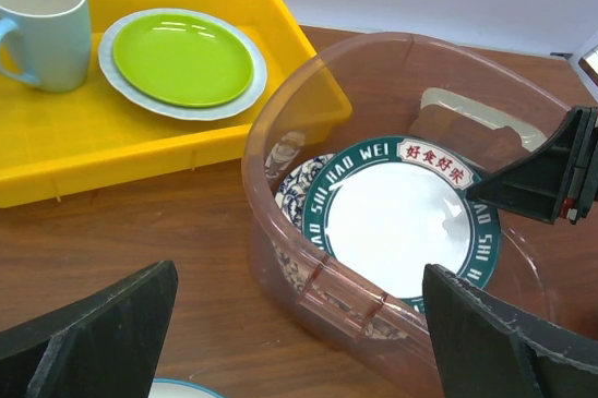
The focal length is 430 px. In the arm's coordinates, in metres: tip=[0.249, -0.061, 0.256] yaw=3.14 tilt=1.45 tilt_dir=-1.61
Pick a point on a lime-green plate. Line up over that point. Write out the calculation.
Lime-green plate: at (184, 60)
Where the gripper would land: (224, 394)
Offset right in the picture ~ -0.087 m
Offset up in the picture ~ 0.343 m
Picture right, in the arm's axes = (cos(yaw), sin(yaw)) = (cos(3.14), sin(3.14)) = (-1.000, 0.002)
Picture up, in the arm's axes = (-sin(yaw), cos(yaw)) = (-0.002, -1.000)
Move = offset right * picture right + offset up * picture up = -0.087 * (-1.000, 0.002) + 0.343 * (-0.002, -1.000) = (0.086, -0.343) m
New position = tip + move = (0.249, -0.061) + (0.086, -0.343) = (0.335, -0.404) m
Distance to move = sqrt(0.086**2 + (-0.343)**2) = 0.354 m
Lined up to begin with (within 0.02 m)? 0.354 >= 0.02, so no
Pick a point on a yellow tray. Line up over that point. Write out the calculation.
Yellow tray: at (36, 145)
Where the gripper would land: (224, 394)
Offset right in the picture ~ -0.202 m
Offset up in the picture ~ 0.214 m
Picture right, in the arm's axes = (cos(yaw), sin(yaw)) = (cos(3.14), sin(3.14)) = (-1.000, 0.002)
Picture up, in the arm's axes = (-sin(yaw), cos(yaw)) = (-0.002, -1.000)
Move = offset right * picture right + offset up * picture up = -0.202 * (-1.000, 0.002) + 0.214 * (-0.002, -1.000) = (0.202, -0.214) m
New position = tip + move = (0.249, -0.061) + (0.202, -0.214) = (0.451, -0.275) m
Distance to move = sqrt(0.202**2 + (-0.214)**2) = 0.294 m
Lined up to begin with (within 0.02 m)? 0.294 >= 0.02, so no
